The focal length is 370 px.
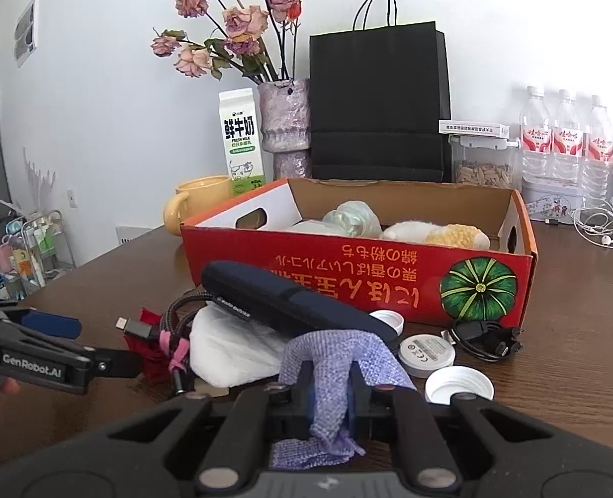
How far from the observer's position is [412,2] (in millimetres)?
591

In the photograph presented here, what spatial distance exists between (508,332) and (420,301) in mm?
72

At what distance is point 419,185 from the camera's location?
0.457m

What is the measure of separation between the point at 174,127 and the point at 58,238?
1.131 m

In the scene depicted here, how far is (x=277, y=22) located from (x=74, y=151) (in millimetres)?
1221

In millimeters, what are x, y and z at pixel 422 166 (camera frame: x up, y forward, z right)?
(143, 601, 195)

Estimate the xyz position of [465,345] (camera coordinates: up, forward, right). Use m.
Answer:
(-0.067, 0.237, 0.111)

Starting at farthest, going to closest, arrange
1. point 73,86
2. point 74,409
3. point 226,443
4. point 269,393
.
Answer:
point 73,86, point 74,409, point 269,393, point 226,443

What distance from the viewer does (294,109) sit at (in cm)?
68.4

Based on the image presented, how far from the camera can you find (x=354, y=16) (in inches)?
25.91

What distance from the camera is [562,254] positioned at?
15.01 inches

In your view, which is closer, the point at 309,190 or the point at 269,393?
the point at 269,393

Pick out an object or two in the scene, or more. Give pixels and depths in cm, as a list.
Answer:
- white disc [426,351]: 23.3 cm

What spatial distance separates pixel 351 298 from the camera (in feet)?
0.988

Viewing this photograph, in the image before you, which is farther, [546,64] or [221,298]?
[546,64]

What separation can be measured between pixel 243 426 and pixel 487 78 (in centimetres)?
71.7

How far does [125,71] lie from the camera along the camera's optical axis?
1.034m

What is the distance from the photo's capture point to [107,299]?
1.261 feet
